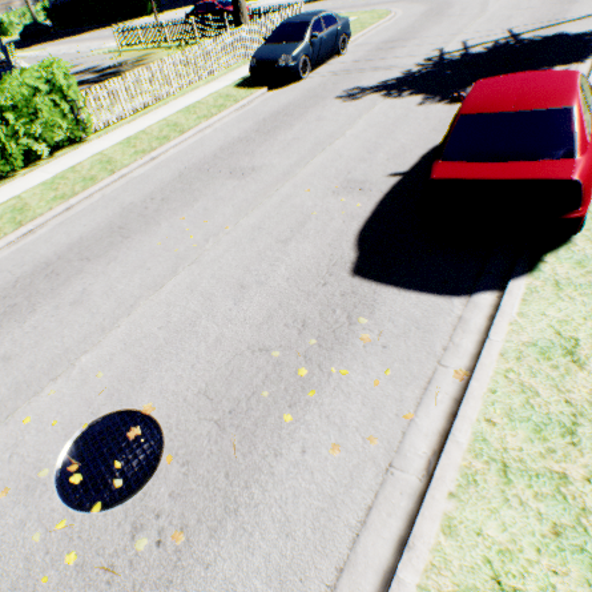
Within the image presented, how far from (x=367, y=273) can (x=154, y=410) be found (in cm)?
339

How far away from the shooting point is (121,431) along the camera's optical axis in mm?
4463

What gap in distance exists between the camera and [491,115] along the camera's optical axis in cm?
589

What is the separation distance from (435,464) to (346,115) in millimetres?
9735

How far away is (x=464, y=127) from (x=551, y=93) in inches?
42.1

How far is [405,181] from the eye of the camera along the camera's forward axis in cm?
812

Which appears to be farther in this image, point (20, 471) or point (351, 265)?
point (351, 265)

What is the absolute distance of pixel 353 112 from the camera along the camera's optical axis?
1149 centimetres

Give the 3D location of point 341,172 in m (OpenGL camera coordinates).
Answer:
(0.86, 2.51, -8.77)

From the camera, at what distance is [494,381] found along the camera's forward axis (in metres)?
4.43

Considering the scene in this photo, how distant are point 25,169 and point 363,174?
390 inches

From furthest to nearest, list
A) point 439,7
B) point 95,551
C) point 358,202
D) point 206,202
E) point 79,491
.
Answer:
point 439,7 > point 206,202 > point 358,202 > point 79,491 > point 95,551

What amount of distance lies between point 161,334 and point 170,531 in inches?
102

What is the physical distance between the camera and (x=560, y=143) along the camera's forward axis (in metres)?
5.41

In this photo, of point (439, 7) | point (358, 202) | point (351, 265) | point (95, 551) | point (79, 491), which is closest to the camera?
point (95, 551)

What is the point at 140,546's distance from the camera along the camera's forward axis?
355 cm

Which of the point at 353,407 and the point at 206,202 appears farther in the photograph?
the point at 206,202

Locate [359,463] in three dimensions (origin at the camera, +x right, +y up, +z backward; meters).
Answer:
(0.56, -1.54, -4.00)

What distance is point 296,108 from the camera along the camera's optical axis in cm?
1250

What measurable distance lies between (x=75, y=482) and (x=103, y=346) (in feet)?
6.39

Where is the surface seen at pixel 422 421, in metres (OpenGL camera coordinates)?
(1.20, -1.21, -4.29)

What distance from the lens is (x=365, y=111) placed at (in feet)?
37.5

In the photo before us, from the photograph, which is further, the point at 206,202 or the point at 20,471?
the point at 206,202
